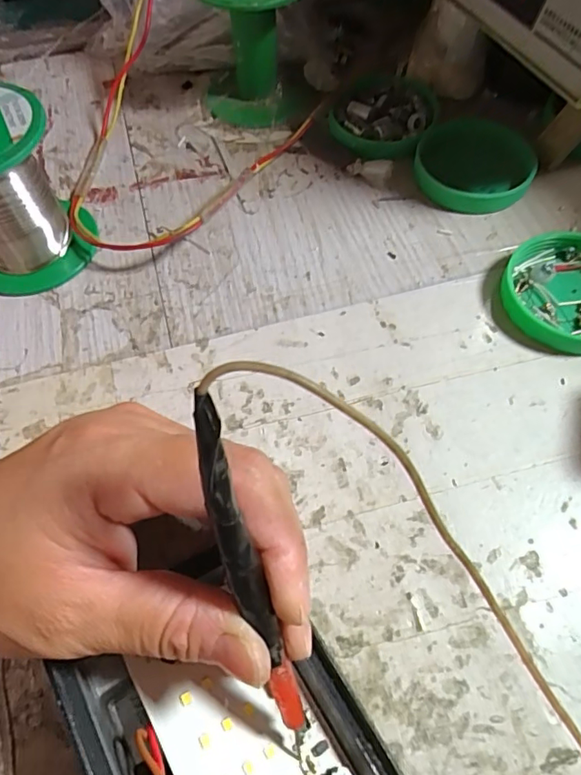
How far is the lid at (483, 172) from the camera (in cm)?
29.0
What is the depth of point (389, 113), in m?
0.308
